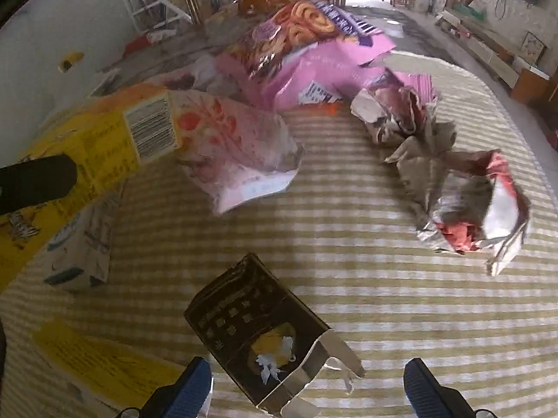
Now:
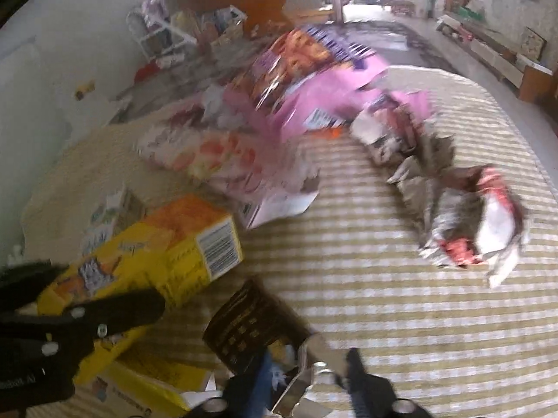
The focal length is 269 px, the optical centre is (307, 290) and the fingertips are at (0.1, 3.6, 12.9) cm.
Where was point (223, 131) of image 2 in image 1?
[213, 96]
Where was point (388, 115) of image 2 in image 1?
[389, 95]
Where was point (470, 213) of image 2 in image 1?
[475, 196]
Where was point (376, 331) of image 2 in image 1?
[369, 315]
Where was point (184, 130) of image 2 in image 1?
[173, 94]
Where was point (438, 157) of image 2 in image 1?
[438, 141]
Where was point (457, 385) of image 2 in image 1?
[450, 374]
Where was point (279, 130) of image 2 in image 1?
[272, 100]
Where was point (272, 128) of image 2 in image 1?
[264, 97]
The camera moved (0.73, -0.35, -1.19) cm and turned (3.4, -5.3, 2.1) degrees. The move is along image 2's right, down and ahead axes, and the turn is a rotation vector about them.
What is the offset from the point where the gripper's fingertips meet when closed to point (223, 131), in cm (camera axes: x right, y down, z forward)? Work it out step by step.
Match in image 1: (213, 96)
Lens distortion: too large to triangulate
Estimated depth ≈ 18.9 cm
Right of the camera ≈ -7.1 cm
Down from the camera ≈ -13.3 cm
Offset = (right, down, depth) - fingertips = (-7.1, -13.3, 18.9) - (0.1, 3.6, 12.9) = (-7.2, -16.9, 6.0) cm
Would the fingertips close on that exact spot? no
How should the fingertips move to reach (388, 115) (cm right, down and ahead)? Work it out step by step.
Match in image 1: (389, 95)
Lens distortion: too large to triangulate
Estimated depth ≈ 14.6 cm
Right of the camera ≈ 5.5 cm
Down from the camera ≈ -11.7 cm
Offset = (right, down, depth) - fingertips = (5.5, -11.7, 14.6) - (0.1, 3.6, 12.9) = (5.4, -15.3, 1.7) cm
Would the fingertips close on that exact spot? no
